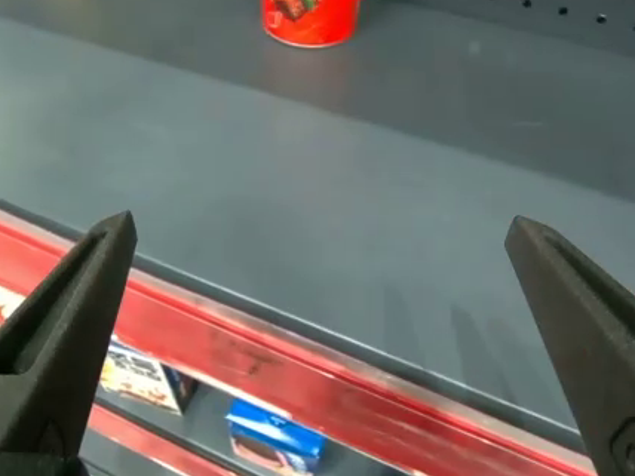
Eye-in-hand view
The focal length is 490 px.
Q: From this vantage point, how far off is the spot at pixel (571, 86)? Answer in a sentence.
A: From the look of it, the spot at pixel (571, 86) is 32.8 cm from the camera.
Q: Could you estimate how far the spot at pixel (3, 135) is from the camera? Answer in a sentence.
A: Seen from the camera, the spot at pixel (3, 135) lies at a depth of 27.6 cm.
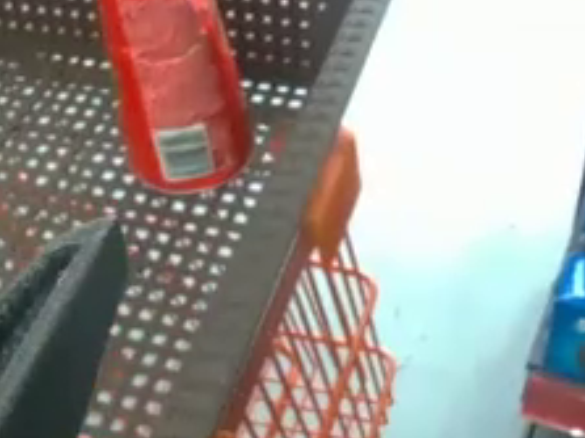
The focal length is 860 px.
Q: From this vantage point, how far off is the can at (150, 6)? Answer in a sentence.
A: From the look of it, the can at (150, 6) is 36.5 cm from the camera.
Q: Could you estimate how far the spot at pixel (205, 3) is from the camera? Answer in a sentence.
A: Seen from the camera, the spot at pixel (205, 3) lies at a depth of 38.2 cm.
